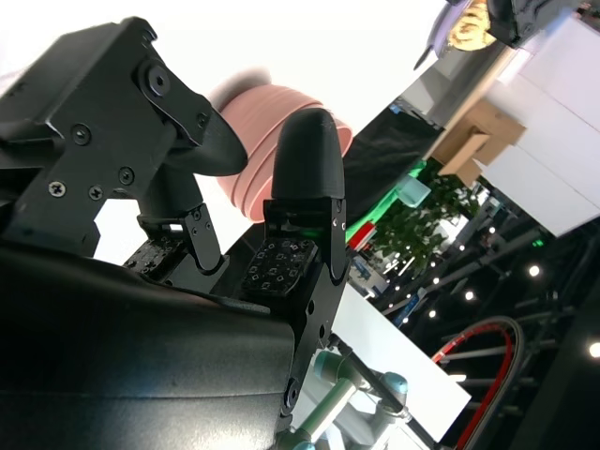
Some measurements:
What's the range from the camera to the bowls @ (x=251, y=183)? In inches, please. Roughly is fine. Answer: Close to 13 in.
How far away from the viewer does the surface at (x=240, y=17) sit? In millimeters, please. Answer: Maybe 265 mm.
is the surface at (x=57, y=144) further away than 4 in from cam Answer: no
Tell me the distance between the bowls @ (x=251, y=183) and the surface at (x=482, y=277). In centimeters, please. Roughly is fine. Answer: Roughly 537 cm.
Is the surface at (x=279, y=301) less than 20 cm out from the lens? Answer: yes
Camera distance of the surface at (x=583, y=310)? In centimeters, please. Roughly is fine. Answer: The depth is 363 cm.
